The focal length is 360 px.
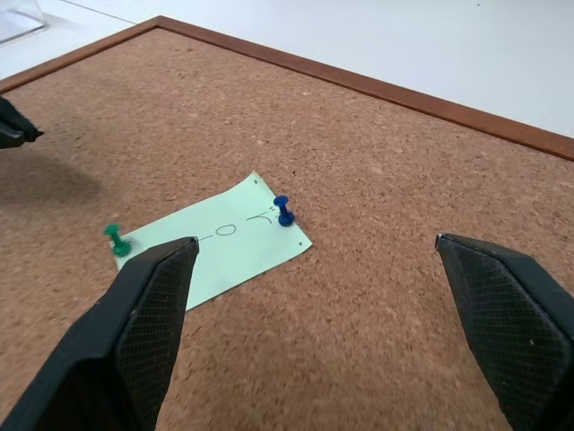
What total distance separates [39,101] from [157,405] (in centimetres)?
25.6

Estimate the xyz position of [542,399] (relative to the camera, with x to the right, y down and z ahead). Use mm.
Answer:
(45, 32, 62)

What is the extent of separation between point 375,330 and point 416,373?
0.061 ft

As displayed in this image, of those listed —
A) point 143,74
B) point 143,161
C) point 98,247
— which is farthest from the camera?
point 143,74

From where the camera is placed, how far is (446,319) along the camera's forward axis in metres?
0.127

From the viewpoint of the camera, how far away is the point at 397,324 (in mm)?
126

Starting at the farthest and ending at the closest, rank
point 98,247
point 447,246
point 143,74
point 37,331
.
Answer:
1. point 143,74
2. point 98,247
3. point 37,331
4. point 447,246

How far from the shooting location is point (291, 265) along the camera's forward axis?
0.146 m

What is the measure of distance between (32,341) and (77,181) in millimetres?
88

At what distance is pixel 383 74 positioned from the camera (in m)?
0.253

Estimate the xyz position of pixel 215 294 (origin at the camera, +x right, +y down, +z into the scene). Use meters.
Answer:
(-0.026, 0.030, 0.137)

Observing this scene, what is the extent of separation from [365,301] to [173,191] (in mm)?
107

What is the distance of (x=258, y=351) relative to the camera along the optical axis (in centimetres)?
12.3

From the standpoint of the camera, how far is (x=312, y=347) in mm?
123

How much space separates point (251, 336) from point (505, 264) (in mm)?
85

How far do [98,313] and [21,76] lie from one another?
291 millimetres

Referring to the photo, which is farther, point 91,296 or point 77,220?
point 77,220

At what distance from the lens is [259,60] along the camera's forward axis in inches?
10.62

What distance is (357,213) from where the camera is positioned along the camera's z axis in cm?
16.2

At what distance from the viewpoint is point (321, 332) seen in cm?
12.6

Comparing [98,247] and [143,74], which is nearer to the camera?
[98,247]

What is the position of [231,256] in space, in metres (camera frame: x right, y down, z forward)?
(-0.022, 0.017, 0.149)

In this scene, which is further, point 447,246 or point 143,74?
point 143,74
